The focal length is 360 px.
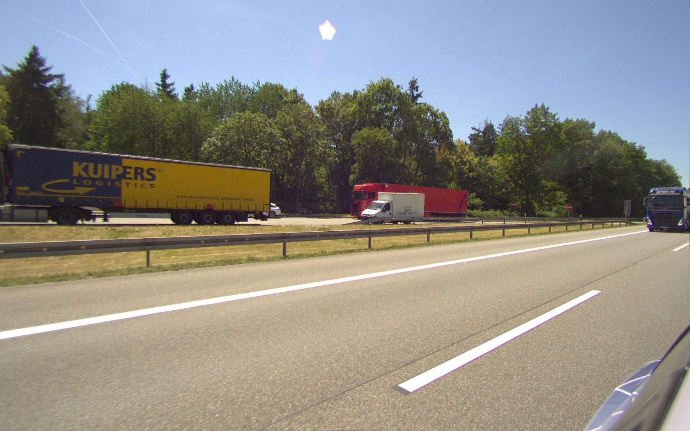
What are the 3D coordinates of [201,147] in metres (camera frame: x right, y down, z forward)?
(-14.87, -6.59, 38.31)

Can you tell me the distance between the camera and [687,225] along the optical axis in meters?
29.0

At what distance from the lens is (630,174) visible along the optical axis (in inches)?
3020

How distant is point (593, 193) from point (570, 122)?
15827 millimetres

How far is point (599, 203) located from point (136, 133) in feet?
284

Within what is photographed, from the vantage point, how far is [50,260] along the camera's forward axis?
38.5 feet

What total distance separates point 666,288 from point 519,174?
248 feet

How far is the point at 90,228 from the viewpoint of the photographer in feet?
56.9

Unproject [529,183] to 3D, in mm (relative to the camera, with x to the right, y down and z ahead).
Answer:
(38618, -5484, 72644)

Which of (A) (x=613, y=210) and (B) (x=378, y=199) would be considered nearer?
(B) (x=378, y=199)

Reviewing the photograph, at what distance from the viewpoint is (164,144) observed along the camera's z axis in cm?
3966

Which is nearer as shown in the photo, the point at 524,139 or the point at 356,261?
the point at 356,261

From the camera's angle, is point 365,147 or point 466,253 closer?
point 466,253

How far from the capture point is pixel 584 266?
961 cm

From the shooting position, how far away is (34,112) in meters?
53.4

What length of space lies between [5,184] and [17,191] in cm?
243

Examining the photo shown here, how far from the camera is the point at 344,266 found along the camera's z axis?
30.7 ft

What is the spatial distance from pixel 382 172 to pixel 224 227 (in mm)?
29503

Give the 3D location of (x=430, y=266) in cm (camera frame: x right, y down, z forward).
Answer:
(236, 139, 938)

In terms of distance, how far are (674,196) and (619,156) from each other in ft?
184

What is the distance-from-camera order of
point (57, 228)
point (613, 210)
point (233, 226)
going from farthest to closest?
point (613, 210) → point (233, 226) → point (57, 228)

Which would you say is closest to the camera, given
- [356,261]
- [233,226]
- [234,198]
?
[356,261]

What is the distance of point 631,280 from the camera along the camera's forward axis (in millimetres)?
7729
